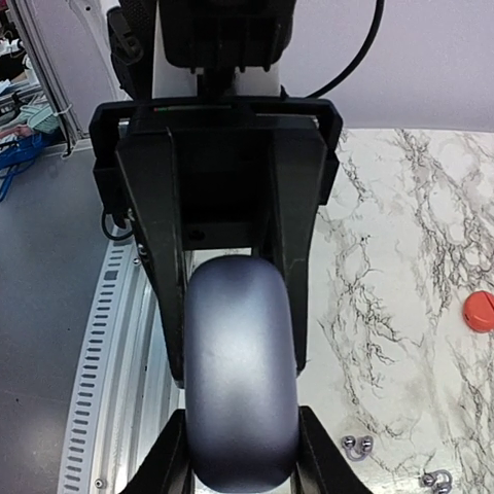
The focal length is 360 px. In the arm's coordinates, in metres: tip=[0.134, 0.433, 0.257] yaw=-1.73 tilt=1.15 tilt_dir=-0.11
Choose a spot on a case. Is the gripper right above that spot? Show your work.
Case: at (240, 361)
Going straight down, the gripper lands at: (244, 424)
Gap right in the picture ≈ 0.002 m
Gap up in the picture ≈ 0.008 m
Picture right, in the arm's axes = (cos(yaw), sin(yaw)) = (cos(-1.73), sin(-1.73)) = (-0.159, -0.987)
Picture up, in the arm's axes = (-sin(yaw), cos(yaw)) = (0.987, -0.159)
Move = gap right × picture right + gap up × picture up = 0.002 × (-0.159, -0.987) + 0.008 × (0.987, -0.159) = (0.008, -0.003) m
Goal = tip + move = (0.134, 0.433) + (0.008, -0.003) = (0.142, 0.430) m
Length of the move = √(0.008² + (-0.003)²) = 0.009 m
Lined up (within 0.02 m)? 0.009 < 0.02, so yes
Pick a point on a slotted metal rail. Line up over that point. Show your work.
Slotted metal rail: at (104, 340)
Going straight down, the gripper lands at: (244, 424)
Gap right in the picture ≈ -0.185 m
Gap up in the picture ≈ 0.141 m
Picture right, in the arm's axes = (cos(yaw), sin(yaw)) = (cos(-1.73), sin(-1.73)) = (-0.159, -0.987)
Picture up, in the arm's axes = (-sin(yaw), cos(yaw)) = (0.987, -0.159)
Move = gap right × picture right + gap up × picture up = -0.185 × (-0.159, -0.987) + 0.141 × (0.987, -0.159) = (0.169, 0.160) m
Goal = tip + move = (0.134, 0.433) + (0.169, 0.160) = (0.303, 0.593) m
Length of the move = √(0.169² + 0.160²) = 0.233 m
Lined up already (within 0.02 m)? 0.233 ≥ 0.02, so no
